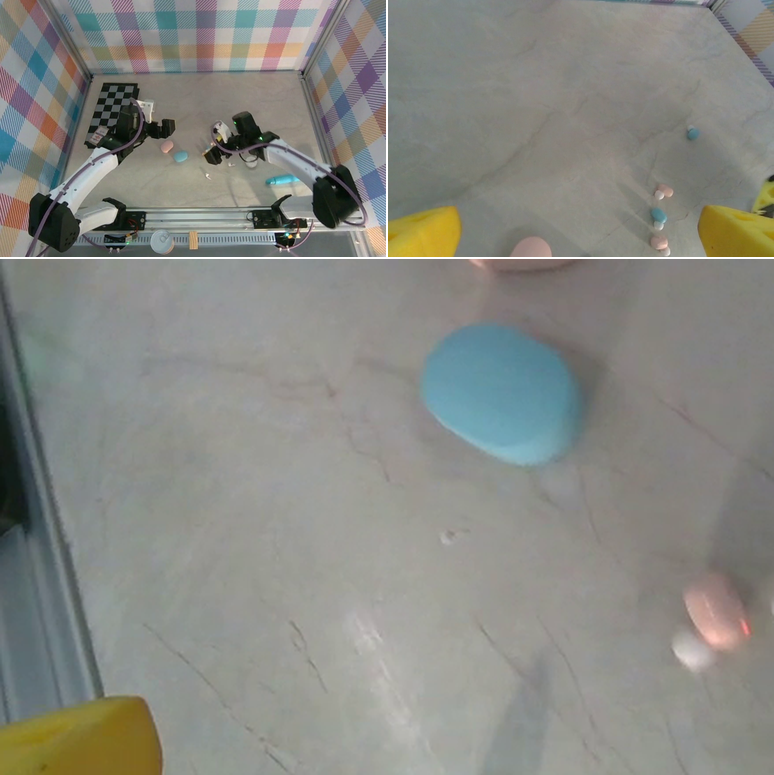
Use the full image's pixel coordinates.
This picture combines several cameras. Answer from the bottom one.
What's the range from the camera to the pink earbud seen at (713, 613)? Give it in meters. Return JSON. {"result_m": 0.197}
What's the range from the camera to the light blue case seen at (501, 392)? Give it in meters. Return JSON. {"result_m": 0.236}
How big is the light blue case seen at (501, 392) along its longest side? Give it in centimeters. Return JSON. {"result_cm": 6.1}
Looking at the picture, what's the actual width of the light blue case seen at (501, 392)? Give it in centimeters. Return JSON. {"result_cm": 4.3}
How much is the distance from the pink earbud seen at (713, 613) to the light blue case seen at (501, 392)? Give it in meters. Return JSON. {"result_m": 0.098}
